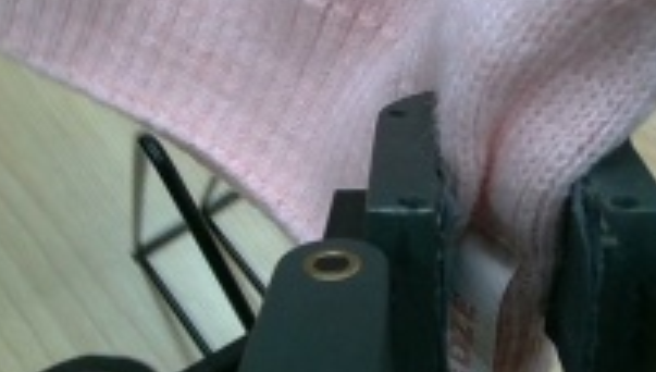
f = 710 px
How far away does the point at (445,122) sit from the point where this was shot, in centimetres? The depth is 8.9 cm.
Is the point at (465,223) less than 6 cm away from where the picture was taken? No.
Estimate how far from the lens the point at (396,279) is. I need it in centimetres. I'd say 8.1 cm.
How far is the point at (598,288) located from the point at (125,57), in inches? Just about 4.4 in.
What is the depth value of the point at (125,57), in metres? Roughly 0.153 m from the viewpoint.
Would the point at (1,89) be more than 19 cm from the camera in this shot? Yes.
